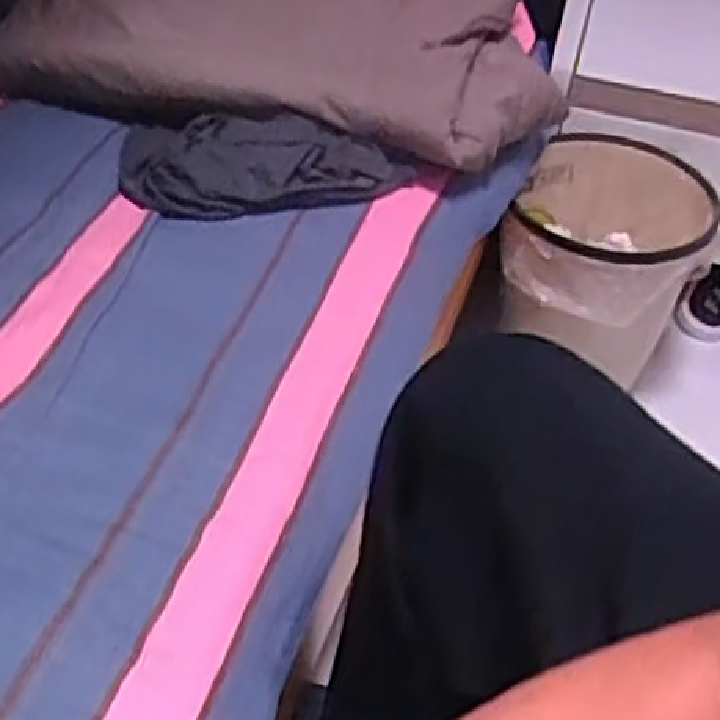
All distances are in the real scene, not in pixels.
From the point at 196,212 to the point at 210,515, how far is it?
32.2 cm

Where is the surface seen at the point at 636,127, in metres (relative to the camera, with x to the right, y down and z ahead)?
(0.313, -0.264, 1.222)

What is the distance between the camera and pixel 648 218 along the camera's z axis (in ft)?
4.050

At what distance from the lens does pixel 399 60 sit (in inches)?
37.28

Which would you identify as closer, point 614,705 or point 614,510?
point 614,705

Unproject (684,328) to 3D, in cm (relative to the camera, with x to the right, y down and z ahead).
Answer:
(41.9, -4.1, 139.2)

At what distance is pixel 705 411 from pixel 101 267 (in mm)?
872

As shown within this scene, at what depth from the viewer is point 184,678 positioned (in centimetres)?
60.4

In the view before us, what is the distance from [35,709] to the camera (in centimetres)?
56.5

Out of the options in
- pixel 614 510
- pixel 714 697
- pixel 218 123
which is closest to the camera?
pixel 714 697

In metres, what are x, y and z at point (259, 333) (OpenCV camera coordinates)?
(-0.077, -0.020, 0.802)

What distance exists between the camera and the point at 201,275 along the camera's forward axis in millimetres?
867

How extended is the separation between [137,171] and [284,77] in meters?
0.160

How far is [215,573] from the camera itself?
2.143 ft

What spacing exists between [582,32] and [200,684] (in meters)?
0.877

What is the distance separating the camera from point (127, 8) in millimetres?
1002

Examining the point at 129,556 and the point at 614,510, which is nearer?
the point at 614,510

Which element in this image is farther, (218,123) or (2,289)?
(218,123)

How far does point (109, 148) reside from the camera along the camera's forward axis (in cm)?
99.3

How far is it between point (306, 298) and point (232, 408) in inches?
5.87

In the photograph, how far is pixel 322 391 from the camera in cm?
80.2

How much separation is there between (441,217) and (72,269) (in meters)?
0.346

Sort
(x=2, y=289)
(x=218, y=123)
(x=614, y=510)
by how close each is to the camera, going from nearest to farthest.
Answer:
(x=614, y=510), (x=2, y=289), (x=218, y=123)
